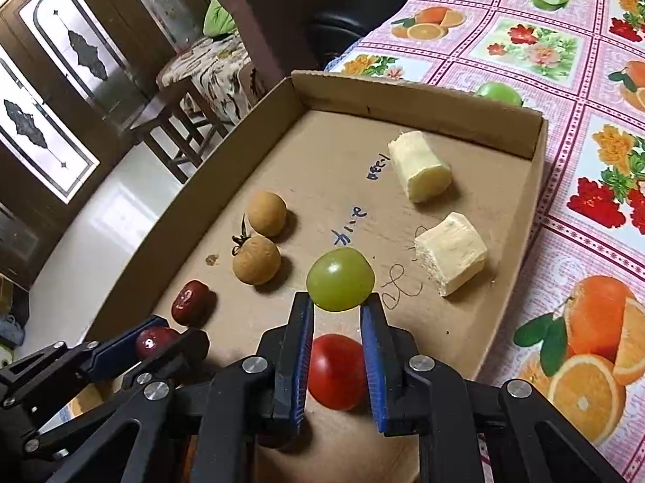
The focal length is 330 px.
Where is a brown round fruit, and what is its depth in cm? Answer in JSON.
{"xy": [268, 211], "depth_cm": 19.7}
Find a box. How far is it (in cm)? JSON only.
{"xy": [312, 144], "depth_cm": 25.1}
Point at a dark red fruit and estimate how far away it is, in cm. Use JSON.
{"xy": [156, 337], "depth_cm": 14.1}
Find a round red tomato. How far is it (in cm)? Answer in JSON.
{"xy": [335, 375], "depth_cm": 12.4}
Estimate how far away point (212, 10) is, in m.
1.936
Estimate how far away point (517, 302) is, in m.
0.143
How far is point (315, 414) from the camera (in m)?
0.140
